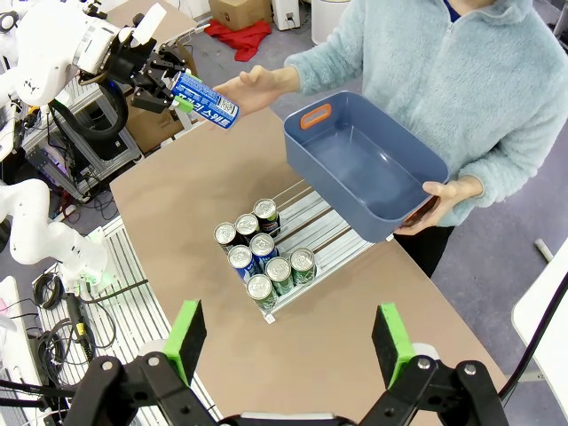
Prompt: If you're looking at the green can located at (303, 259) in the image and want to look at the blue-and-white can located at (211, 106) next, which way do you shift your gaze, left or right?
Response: left

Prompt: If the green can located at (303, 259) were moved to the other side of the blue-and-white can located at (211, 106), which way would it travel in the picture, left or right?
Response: left

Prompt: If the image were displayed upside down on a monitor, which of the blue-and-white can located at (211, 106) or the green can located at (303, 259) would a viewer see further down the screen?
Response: the blue-and-white can

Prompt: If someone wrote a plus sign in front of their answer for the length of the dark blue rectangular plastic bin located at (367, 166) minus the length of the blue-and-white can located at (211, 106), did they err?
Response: no

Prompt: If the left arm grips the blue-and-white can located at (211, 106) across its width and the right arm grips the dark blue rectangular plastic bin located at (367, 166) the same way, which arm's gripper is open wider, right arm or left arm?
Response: right arm

